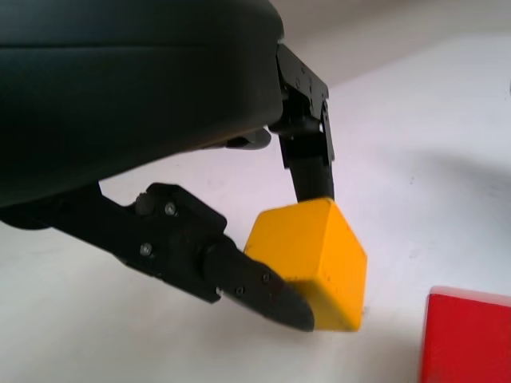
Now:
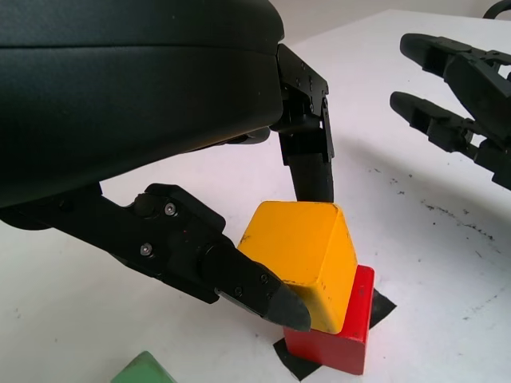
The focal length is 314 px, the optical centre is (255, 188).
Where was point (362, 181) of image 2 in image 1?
[479, 208]
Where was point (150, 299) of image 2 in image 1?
[216, 346]
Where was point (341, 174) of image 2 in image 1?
[446, 200]
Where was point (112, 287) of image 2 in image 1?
[171, 327]
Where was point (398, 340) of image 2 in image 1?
out of view
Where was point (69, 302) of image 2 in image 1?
[124, 341]
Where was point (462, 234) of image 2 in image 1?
out of view
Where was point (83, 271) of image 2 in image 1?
[141, 306]
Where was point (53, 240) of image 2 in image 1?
[113, 270]
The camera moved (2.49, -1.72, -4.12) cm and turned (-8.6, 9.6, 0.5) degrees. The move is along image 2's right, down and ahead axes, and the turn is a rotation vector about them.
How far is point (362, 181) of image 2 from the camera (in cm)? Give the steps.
Match in image 1: (479, 208)
Lens distortion: small
Corrected for the turn = (479, 208) rotated by (8.6, -9.6, -0.5) degrees = (408, 159)
Parallax in x = 408 - 362 = 46 px
Pixels from centre = 408 - 255 = 153 px
Depth = (focal length × move right - pixels from centre × move ahead) / parallax = (314 × 2.49 - 153 × (-4.12)) / 46 = (781.86 - (-630.36)) / 46 = 1412.22 / 46 = 30.7 cm
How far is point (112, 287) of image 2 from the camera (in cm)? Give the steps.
Match in image 1: (171, 327)
Lens distortion: small
Corrected for the turn = (171, 327) rotated by (8.6, -9.6, -0.5) degrees = (119, 281)
Parallax in x = 119 - 112 = 7 px, too small to triangulate
Estimated depth ≈ 26.2 cm
